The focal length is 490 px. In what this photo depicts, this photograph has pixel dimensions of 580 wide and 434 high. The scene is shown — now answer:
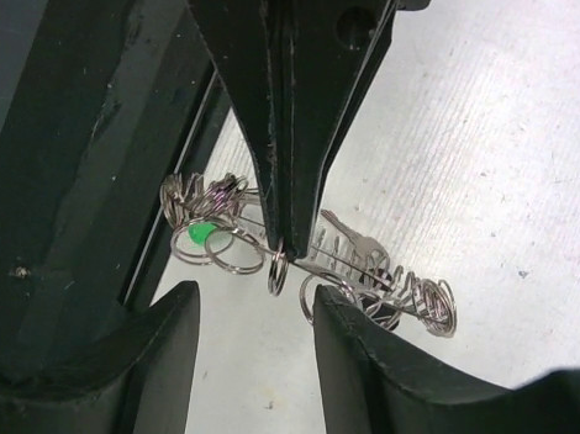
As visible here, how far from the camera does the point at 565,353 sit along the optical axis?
0.313 meters

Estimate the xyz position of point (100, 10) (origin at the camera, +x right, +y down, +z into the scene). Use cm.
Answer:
(-13.7, -14.9, 34.8)

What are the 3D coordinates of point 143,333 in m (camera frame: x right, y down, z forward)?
(-0.031, 0.024, 0.099)

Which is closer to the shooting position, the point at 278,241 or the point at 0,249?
the point at 278,241

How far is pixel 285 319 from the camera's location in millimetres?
332

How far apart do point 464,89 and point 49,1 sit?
0.987 feet

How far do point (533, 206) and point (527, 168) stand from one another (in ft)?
0.081

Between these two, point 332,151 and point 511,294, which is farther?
point 511,294

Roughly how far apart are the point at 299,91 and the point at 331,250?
0.730 feet

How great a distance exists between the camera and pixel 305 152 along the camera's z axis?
4.90 inches

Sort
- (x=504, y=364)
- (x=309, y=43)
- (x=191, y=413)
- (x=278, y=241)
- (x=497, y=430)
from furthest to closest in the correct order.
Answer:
(x=191, y=413) > (x=504, y=364) > (x=278, y=241) > (x=309, y=43) > (x=497, y=430)

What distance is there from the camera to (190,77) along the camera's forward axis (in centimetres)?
34.2

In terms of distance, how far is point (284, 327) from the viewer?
0.332 m

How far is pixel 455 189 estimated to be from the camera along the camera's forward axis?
0.322m

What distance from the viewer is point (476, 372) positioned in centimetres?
31.9

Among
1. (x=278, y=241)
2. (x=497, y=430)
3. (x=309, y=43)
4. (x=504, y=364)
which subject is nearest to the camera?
(x=497, y=430)

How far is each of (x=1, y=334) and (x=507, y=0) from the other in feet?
1.395

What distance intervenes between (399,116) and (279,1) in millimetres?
239

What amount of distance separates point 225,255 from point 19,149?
176mm

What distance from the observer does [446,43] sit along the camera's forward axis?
1.062 ft

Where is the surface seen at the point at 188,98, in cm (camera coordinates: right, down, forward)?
(-7.2, -8.4, 34.2)

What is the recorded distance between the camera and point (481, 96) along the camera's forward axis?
1.052 ft

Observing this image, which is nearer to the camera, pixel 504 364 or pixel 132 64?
pixel 504 364
